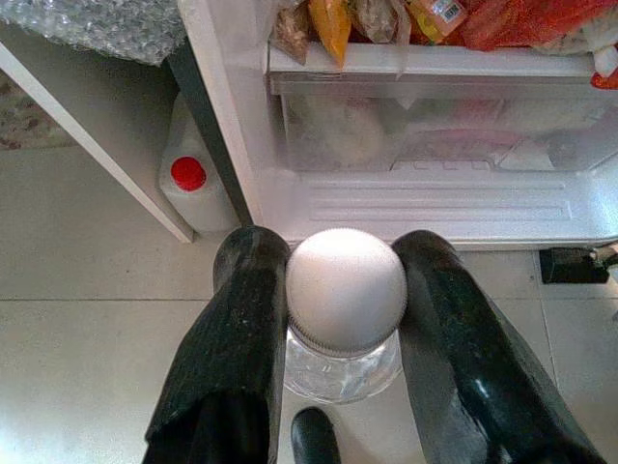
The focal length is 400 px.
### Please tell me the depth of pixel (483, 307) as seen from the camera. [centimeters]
6.7 cm or so.

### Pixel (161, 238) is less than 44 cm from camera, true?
No

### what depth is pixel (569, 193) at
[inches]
That's 28.7 in.

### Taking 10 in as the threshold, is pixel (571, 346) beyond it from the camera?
Yes

